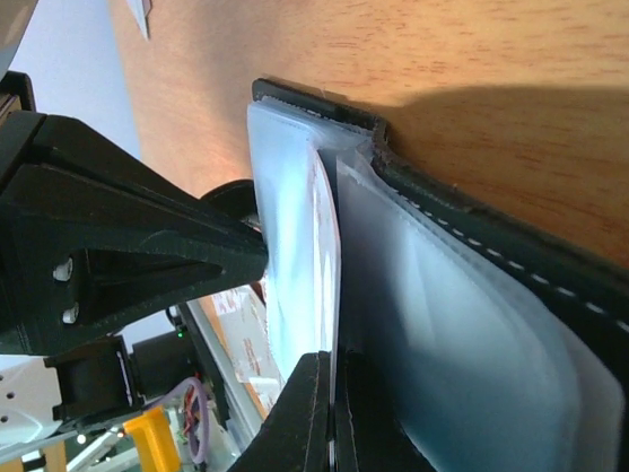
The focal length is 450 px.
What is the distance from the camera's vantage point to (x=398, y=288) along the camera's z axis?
82 millimetres

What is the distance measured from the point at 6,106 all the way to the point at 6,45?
0.035 m

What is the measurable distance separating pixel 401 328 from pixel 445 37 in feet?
0.169

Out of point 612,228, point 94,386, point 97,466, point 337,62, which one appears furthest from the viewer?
point 97,466

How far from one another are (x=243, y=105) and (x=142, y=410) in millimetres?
401

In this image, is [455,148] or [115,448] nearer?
[455,148]

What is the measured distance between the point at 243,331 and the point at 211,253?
0.405 ft

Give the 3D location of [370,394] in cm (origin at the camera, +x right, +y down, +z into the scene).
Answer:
(0.9, 2.6, 7.3)

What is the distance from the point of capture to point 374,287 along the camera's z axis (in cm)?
9.1

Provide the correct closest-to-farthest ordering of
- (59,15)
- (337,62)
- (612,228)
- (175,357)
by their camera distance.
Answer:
(612,228)
(337,62)
(175,357)
(59,15)

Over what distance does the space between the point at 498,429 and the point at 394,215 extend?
3.7cm

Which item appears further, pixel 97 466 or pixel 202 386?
pixel 97 466

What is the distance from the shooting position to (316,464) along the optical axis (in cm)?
5.8

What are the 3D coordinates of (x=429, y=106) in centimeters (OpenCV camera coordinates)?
(2.1, -2.3, 7.8)

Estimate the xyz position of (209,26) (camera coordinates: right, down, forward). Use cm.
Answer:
(-4.5, -9.0, 18.7)

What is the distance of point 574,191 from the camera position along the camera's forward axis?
2.26 inches

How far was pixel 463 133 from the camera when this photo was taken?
73 mm

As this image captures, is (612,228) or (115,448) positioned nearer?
(612,228)

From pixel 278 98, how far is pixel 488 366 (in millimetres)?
100

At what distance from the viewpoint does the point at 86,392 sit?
1.375 feet

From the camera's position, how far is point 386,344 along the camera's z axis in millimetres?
90

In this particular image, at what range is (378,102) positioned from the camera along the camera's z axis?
0.091 meters

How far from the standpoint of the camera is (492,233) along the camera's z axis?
0.064m
